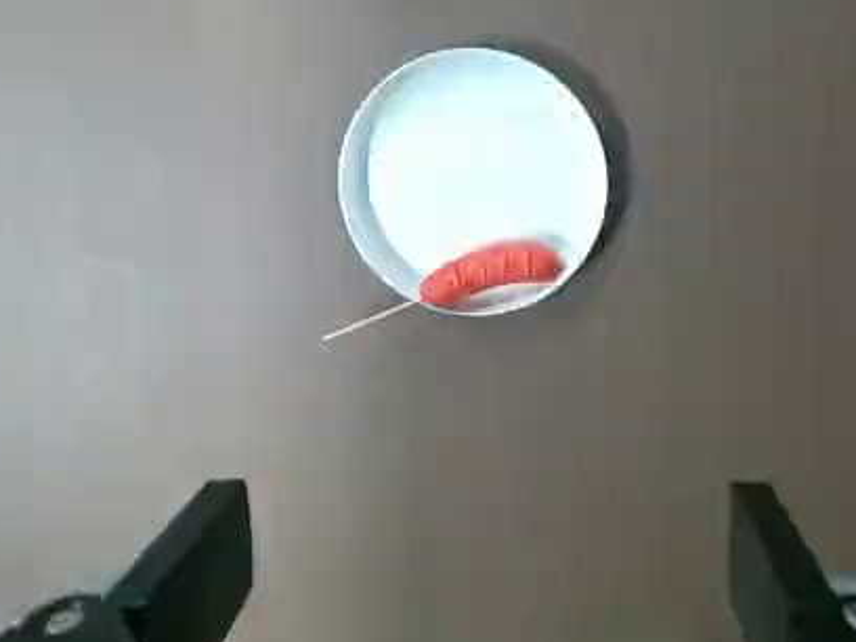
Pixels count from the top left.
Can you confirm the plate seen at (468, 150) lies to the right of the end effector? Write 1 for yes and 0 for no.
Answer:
0
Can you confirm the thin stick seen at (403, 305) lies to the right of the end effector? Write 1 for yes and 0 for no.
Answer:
0
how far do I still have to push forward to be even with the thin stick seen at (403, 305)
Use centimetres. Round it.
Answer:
43 centimetres or so.
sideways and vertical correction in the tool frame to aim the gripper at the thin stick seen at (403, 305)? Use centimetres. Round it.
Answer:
Shift 9 centimetres left and 7 centimetres down.
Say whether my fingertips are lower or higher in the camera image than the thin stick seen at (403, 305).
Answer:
The fingertips are lower in the camera image.
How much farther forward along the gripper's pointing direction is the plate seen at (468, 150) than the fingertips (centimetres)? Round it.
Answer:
42 centimetres or so.
